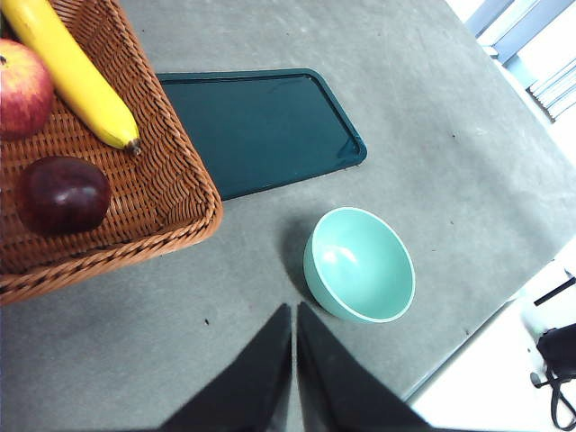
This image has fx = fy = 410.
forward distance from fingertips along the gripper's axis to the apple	208 millimeters
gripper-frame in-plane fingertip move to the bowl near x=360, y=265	73 millimeters right, 141 millimeters down
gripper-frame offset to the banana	189 millimeters left, 63 millimeters up, 267 millimeters forward
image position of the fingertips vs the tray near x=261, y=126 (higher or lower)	lower
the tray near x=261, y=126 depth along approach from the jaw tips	399 millimeters
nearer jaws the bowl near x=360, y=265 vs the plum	the plum
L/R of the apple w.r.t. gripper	left
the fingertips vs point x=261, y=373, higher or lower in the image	higher
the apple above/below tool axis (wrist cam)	54 millimeters up
